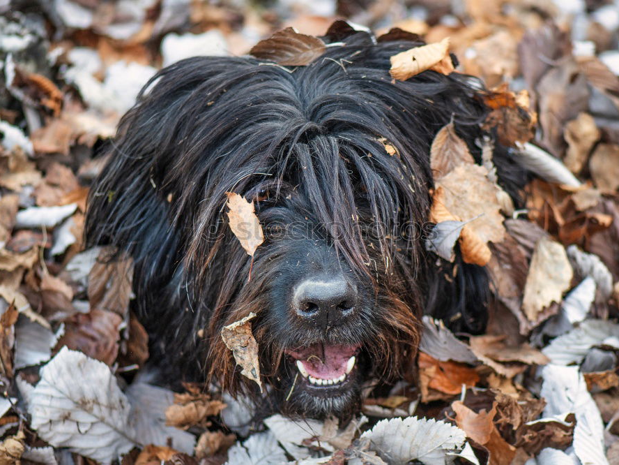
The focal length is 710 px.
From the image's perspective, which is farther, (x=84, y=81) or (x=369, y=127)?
(x=84, y=81)

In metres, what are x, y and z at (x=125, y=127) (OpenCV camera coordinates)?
(-0.81, -0.46, 3.15)

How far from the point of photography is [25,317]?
10.1ft

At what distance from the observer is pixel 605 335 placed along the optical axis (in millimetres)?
3080

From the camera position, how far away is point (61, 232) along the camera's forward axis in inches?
133

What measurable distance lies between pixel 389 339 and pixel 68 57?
2.85 metres

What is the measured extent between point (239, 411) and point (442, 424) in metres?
0.92

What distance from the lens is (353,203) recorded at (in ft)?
8.45

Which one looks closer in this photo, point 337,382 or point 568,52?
point 337,382

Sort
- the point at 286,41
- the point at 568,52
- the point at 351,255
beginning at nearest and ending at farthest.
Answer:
the point at 351,255
the point at 286,41
the point at 568,52

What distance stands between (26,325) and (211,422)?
2.92ft

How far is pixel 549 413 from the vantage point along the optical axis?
285 centimetres

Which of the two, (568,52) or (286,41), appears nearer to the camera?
(286,41)

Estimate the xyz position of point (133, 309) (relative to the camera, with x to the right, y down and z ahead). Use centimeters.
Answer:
(-77, 34, 314)

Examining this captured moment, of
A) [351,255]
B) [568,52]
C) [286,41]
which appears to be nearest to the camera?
[351,255]

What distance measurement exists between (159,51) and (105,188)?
6.01 ft

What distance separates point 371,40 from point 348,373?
140 centimetres

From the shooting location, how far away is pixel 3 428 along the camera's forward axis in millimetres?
2778

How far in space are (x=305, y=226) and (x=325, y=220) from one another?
0.27 feet

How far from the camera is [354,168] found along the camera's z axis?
104 inches

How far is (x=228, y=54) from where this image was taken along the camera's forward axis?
11.7 feet

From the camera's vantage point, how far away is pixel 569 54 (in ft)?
12.9

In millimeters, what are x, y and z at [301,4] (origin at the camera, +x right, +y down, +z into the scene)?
(-59, -1670, 5228)
